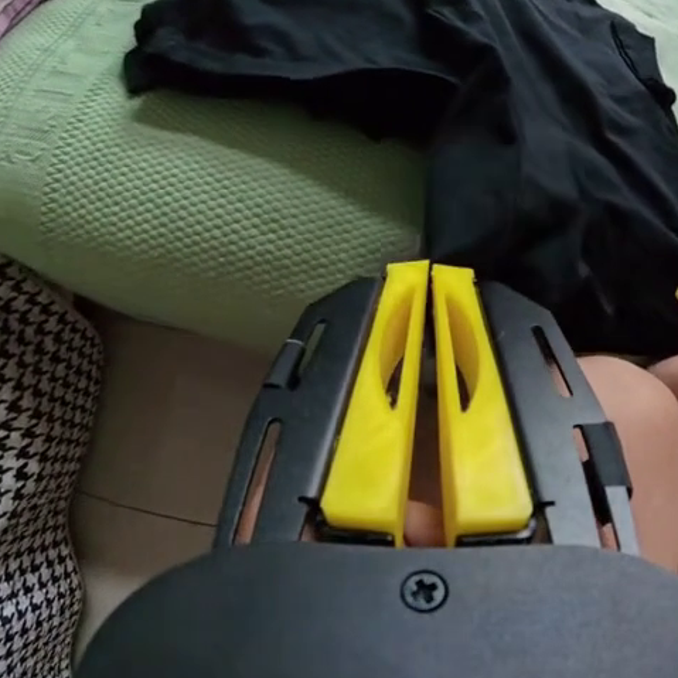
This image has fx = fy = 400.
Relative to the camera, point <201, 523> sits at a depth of 0.759 m.
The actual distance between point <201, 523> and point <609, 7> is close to 1.381 m.
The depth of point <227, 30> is 0.294 m.
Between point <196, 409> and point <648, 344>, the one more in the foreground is point <648, 344>.
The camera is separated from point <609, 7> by 0.508 m.
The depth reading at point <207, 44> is 0.296 m.
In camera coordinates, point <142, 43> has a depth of 0.312 m.
